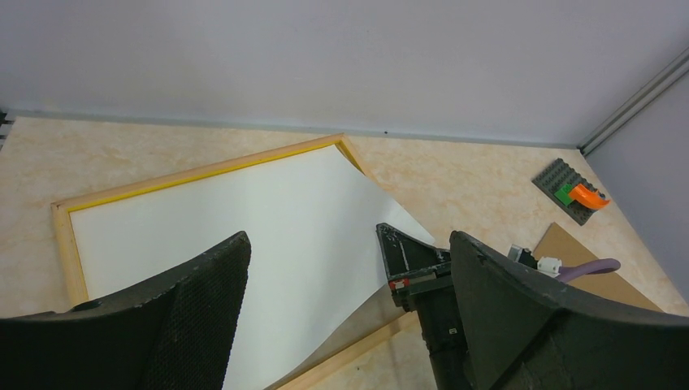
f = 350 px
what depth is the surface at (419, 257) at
39.6 cm
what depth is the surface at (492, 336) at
10.3 cm
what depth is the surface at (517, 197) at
69.2 cm
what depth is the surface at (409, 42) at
55.9 cm
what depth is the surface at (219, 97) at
57.8 cm
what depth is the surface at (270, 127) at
63.0 cm
